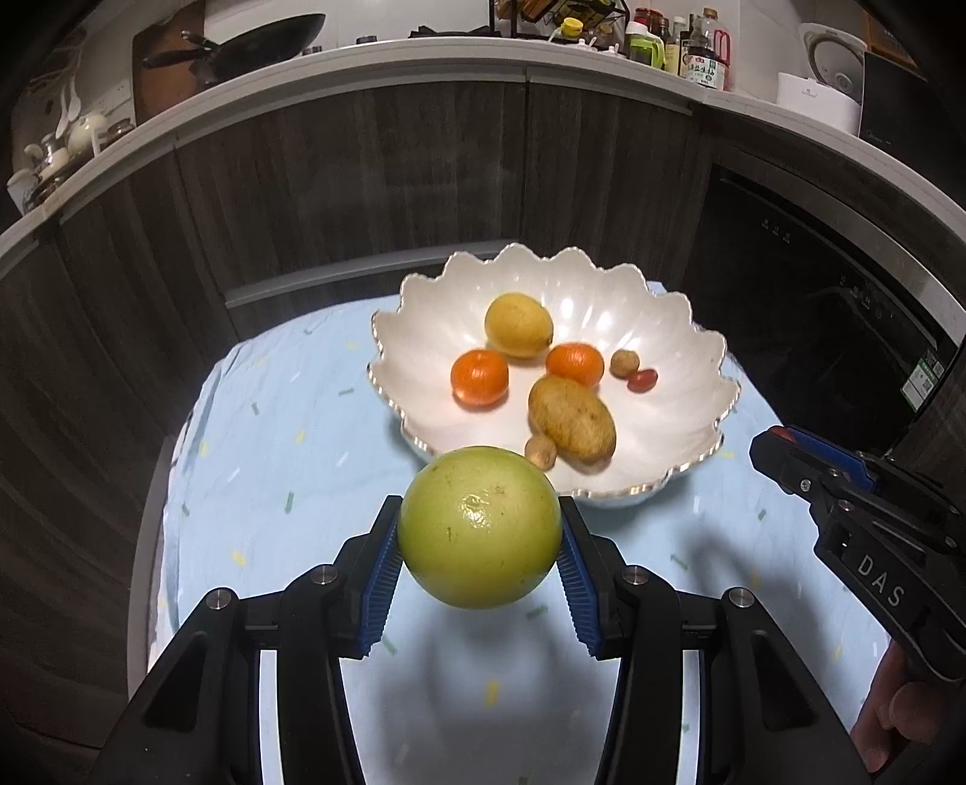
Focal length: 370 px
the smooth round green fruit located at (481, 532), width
4.3 cm or so.
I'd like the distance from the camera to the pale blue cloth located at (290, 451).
That's 26.7 cm.
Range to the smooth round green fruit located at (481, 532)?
Approximately 8.3 cm.
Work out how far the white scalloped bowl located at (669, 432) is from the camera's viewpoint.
26.2 cm from the camera.
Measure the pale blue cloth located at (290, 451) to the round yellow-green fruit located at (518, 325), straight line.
They're about 21.1 cm apart.
